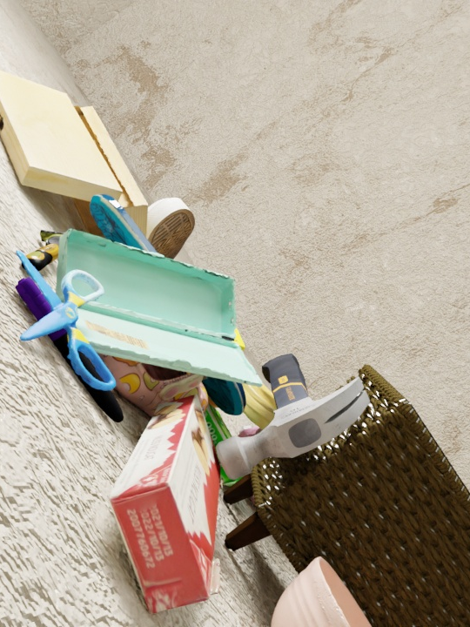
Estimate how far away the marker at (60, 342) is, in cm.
61.1
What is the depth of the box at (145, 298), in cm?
70.9
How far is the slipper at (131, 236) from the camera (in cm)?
86.0
